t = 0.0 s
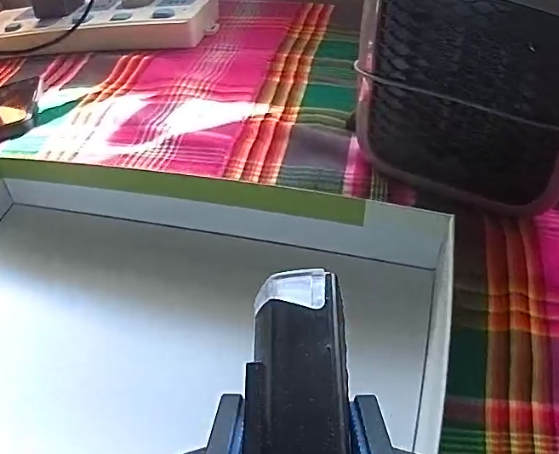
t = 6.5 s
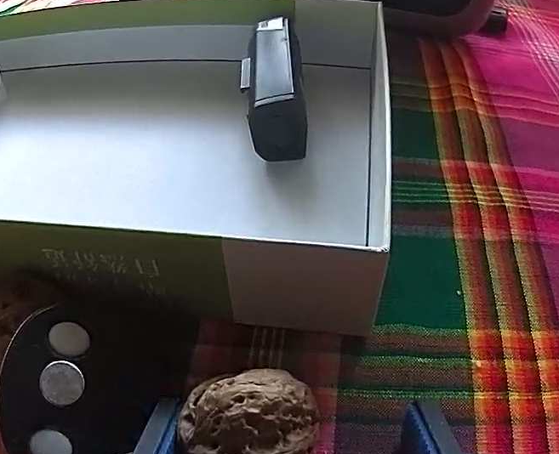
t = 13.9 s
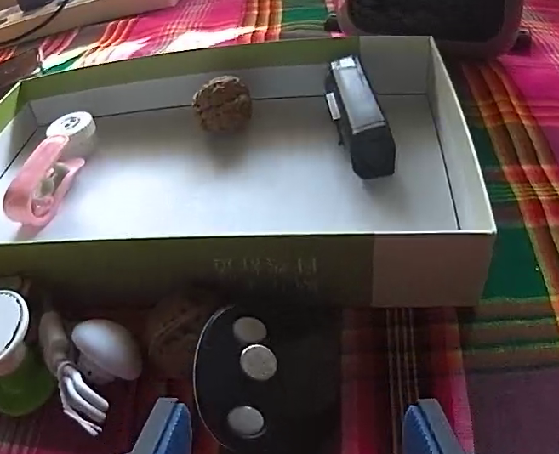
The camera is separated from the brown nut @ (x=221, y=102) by 24.6cm.
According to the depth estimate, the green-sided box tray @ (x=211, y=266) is 16.6cm from the camera.
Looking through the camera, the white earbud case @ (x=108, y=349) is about 15.0cm away.
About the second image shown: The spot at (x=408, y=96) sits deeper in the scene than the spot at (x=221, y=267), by 10.0cm.
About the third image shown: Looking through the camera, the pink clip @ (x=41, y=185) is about 22.4cm away.
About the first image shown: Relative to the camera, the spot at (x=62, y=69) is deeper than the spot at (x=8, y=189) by 13.8cm.
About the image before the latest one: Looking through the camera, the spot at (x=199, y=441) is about 10.0cm away.
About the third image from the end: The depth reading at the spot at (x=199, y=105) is 34.1cm.
